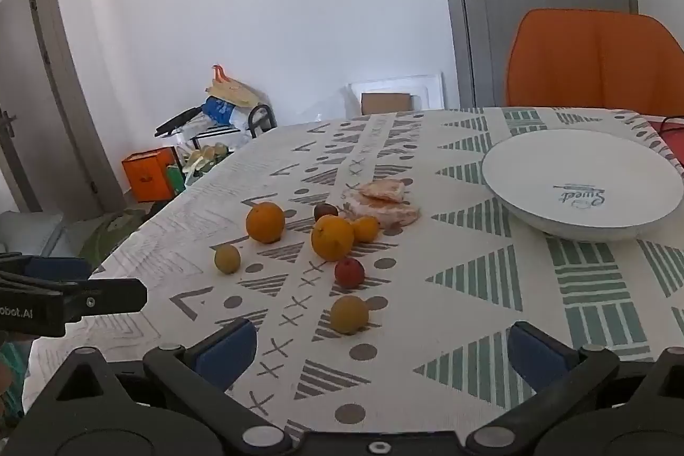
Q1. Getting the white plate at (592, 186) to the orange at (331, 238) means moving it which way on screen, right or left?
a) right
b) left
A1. b)

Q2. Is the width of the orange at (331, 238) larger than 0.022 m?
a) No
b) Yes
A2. b)

